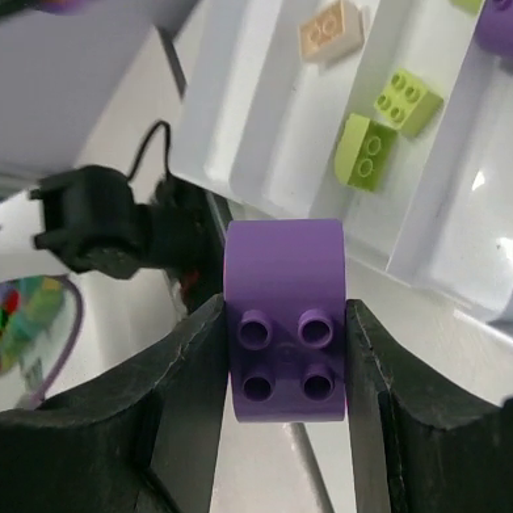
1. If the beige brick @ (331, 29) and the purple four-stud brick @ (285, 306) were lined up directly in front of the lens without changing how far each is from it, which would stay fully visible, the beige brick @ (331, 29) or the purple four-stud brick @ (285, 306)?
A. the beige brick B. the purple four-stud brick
B
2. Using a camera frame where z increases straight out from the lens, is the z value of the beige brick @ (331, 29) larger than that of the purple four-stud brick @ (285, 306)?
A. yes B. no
A
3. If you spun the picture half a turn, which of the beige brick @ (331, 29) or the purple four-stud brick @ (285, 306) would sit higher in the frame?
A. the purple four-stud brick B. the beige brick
A
